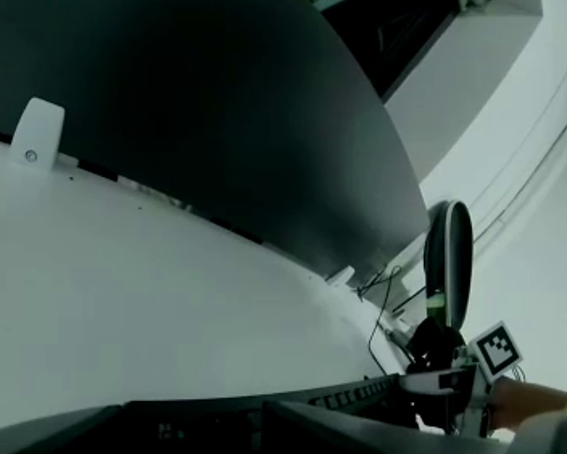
- Give the depth of the spot at <76, 99> relative to the camera. [cm]
- 15.4 centimetres
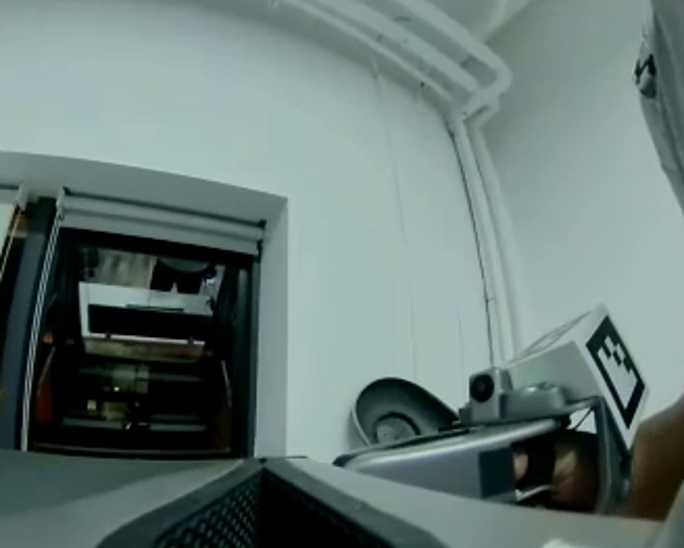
- Give the depth of the spot at <211, 453> relative to the camera. [cm]
- 89.3 centimetres
